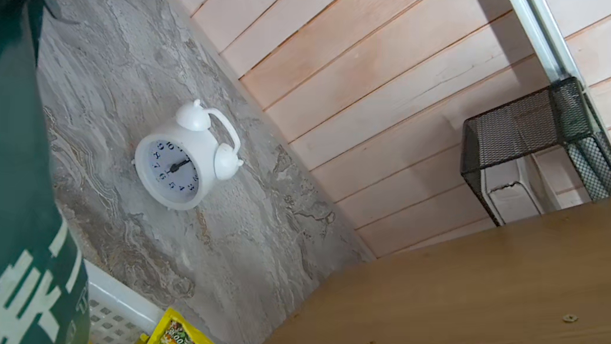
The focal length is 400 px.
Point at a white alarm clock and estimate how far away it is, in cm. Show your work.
Location: (182, 158)
Opposite edges: (162, 124), (213, 186)
Size in pixels = sqrt((213 - 162)**2 + (186 - 124)**2) = 80 px
Real size ~ 7.6 cm
Depth = focal length * real size / size in pixels = 400 * 7.6 / 80 = 38.0 cm
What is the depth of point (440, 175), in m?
0.62
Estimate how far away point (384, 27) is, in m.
0.54
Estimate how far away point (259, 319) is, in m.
0.48
